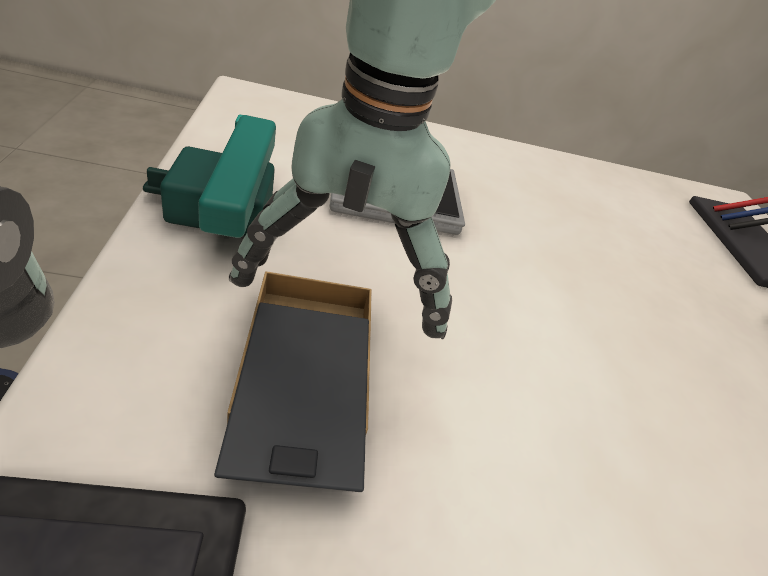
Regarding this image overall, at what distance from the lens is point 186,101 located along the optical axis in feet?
7.79

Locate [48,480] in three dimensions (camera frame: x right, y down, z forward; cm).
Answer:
(-24.5, 14.0, 35.7)

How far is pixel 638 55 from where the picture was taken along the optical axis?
2264 millimetres

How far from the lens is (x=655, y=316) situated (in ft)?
2.30

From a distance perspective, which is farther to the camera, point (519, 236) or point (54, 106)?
point (54, 106)

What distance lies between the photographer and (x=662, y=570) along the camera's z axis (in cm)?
43.1

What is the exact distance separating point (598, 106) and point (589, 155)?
0.27 m

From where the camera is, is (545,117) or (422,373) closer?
(422,373)

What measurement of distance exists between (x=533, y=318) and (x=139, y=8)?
7.610 ft

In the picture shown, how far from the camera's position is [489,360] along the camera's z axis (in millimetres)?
566

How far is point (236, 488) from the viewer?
0.40 m

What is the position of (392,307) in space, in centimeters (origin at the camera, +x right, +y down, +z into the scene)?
(1.0, 2.4, 59.3)

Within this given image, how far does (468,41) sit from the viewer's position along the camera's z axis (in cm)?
222.2

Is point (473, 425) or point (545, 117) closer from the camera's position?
point (473, 425)

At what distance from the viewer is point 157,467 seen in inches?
15.63

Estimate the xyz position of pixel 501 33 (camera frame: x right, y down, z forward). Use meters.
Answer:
(0.528, -1.143, 2.200)

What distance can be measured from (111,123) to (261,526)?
7.210ft

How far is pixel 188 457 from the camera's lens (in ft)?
1.34

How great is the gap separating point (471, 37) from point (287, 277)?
2.07 meters

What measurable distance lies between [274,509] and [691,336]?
0.61 m

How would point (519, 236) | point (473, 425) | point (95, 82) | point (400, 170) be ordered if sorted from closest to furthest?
point (400, 170), point (473, 425), point (519, 236), point (95, 82)

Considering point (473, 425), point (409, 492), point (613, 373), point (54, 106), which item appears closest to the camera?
point (409, 492)

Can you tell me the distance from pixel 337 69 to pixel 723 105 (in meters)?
1.91
